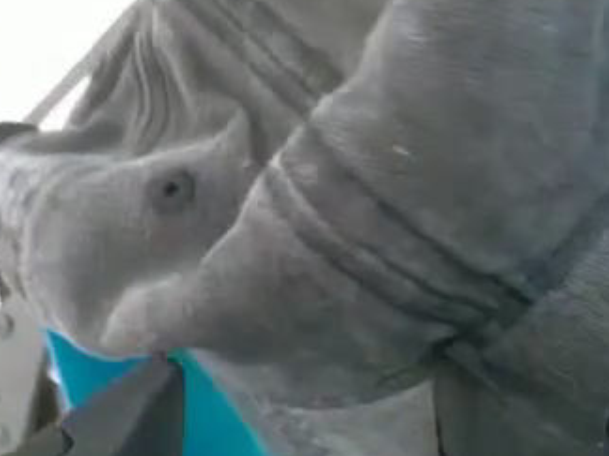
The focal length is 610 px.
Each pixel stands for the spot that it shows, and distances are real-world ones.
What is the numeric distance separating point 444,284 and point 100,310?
0.061 metres

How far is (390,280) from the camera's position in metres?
0.089

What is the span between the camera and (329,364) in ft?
0.318

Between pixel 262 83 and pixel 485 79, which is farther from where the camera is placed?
pixel 262 83

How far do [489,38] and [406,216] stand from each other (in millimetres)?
27

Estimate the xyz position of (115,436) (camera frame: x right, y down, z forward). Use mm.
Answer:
(-22, 24, 68)

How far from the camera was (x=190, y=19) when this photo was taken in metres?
0.124

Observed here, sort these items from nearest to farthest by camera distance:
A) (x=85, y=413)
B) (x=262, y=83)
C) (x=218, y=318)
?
(x=85, y=413)
(x=218, y=318)
(x=262, y=83)

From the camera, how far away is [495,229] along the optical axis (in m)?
0.089

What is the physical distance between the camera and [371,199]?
0.087 meters

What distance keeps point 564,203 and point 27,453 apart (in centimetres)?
7.9

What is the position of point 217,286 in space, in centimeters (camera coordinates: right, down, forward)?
(-1.4, 0.9, 9.5)

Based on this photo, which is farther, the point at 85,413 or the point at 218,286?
the point at 218,286

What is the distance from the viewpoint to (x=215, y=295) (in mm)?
95

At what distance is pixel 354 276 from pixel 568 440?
3.4cm

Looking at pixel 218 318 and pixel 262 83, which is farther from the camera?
pixel 262 83

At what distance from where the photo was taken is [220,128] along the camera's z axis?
11.7cm

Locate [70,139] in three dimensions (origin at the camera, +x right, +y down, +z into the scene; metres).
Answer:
(-0.053, -0.020, 0.133)

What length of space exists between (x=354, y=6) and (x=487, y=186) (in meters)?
0.046

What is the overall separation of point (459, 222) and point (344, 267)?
0.67 inches

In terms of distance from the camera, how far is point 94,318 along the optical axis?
0.358 feet

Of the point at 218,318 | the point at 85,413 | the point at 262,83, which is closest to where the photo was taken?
the point at 85,413

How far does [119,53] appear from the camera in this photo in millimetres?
132
